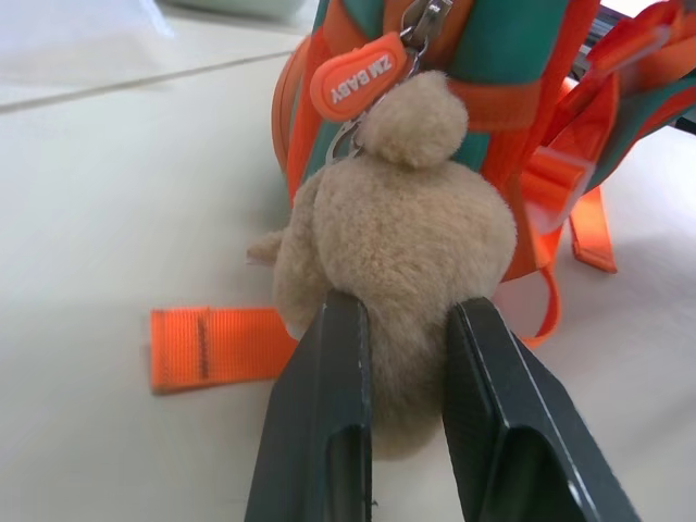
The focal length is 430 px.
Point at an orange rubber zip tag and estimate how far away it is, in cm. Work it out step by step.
Position in the image: (353, 78)
Edge pixels: (313, 102), (407, 56)
Span in pixels = √((407 - 313)² + (102 - 56)²) = 105 px
True span ≈ 2.3 cm
Depth = focal length · true span / span in pixels = 430 · 2.3 / 105 = 9.4 cm
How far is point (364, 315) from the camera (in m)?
0.077
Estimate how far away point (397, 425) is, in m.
0.079
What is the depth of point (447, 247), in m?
0.082
